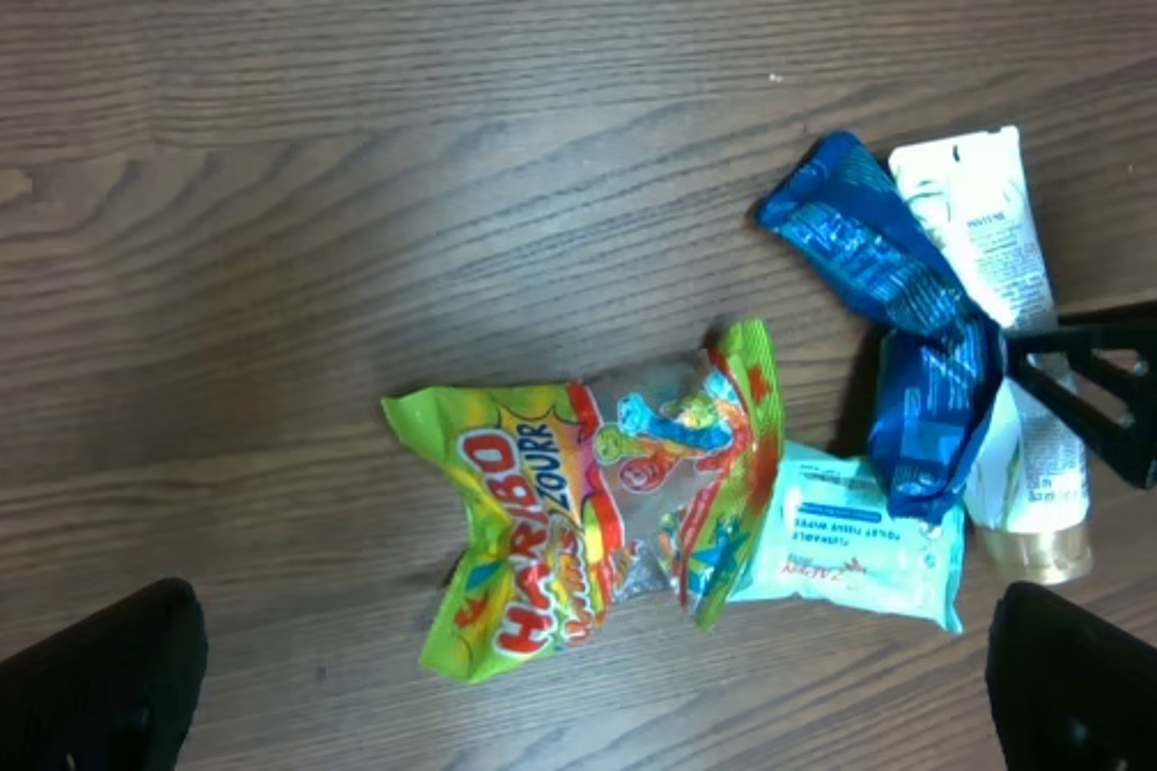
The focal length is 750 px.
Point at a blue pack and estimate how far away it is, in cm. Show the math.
Position in the image: (836, 209)
Edge pixels: (820, 144), (968, 473)
Size in pixels = √((968 - 820)² + (473 - 144)²) = 361 px
Actual size ≈ 15.9 cm
Distance = focal length · actual size / size in pixels = 750 · 15.9 / 361 = 33.0 cm
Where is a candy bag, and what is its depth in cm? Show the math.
Position in the image: (855, 556)
Edge pixels: (848, 605), (868, 469)
Size in pixels = √((868 - 848)² + (605 - 469)²) = 137 px
Actual size ≈ 6.5 cm
Distance = focal length · actual size / size in pixels = 750 · 6.5 / 137 = 35.6 cm
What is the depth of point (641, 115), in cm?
33.0
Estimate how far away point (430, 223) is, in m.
0.318
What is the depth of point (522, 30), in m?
0.316
